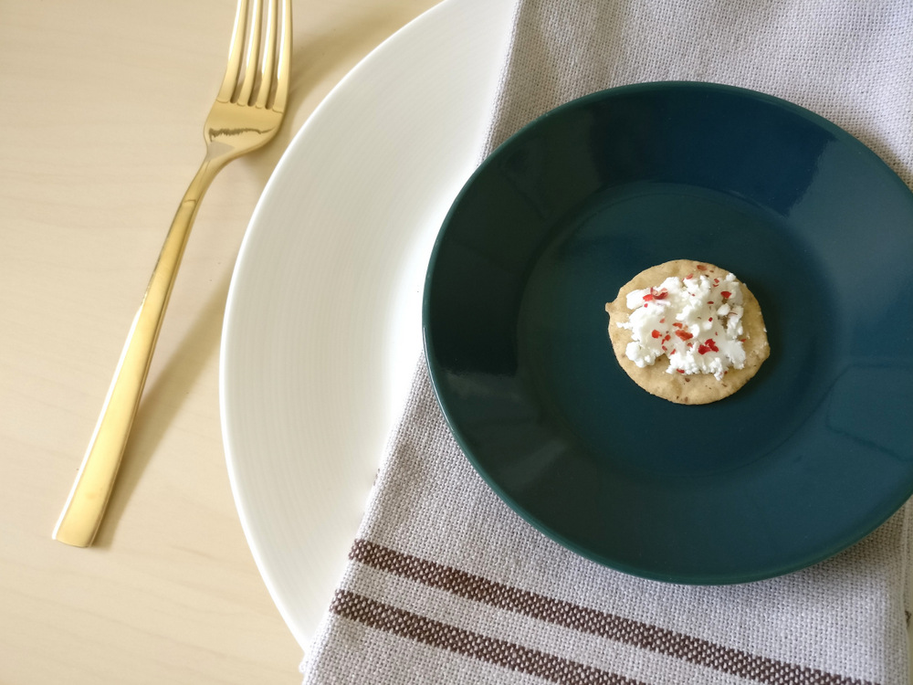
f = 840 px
distance from the fork handle @ (130, 379) to the plate center well @ (591, 359)? A rough figure will do. Spell it out.
=> Fourteen centimetres
Camera-to-white cheese crumble @ (687, 325) range? A rough figure will do. Spell it out.
=> Twenty-four centimetres
From the point at (152, 208), how far is the cracker @ (658, 369)? A rough figure will do. Spell it out.
=> Eighteen centimetres
